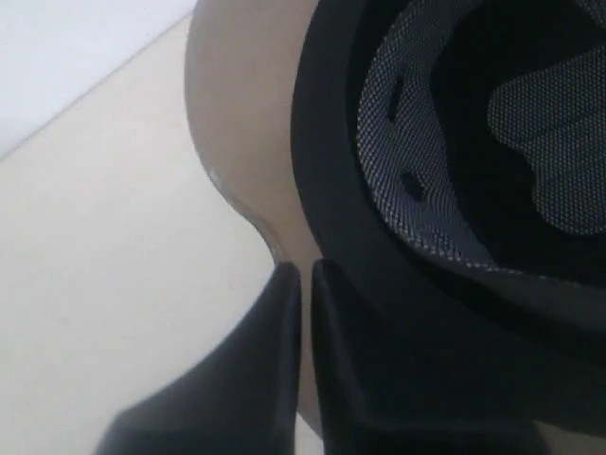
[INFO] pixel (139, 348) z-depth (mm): 314
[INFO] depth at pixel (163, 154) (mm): 351
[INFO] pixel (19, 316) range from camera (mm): 358
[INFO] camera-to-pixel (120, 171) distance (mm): 361
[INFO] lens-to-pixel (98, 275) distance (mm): 341
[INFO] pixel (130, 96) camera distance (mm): 378
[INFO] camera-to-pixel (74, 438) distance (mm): 313
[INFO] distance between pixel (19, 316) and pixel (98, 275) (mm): 76
